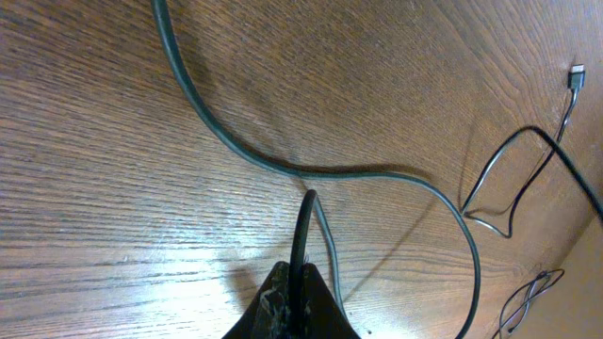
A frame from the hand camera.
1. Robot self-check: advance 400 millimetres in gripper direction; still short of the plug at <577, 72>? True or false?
false
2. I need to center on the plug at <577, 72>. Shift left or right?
right
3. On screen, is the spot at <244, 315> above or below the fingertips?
below
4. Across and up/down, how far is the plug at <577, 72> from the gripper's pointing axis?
right 260 millimetres / up 30 millimetres
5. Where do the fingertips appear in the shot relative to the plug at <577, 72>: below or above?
below
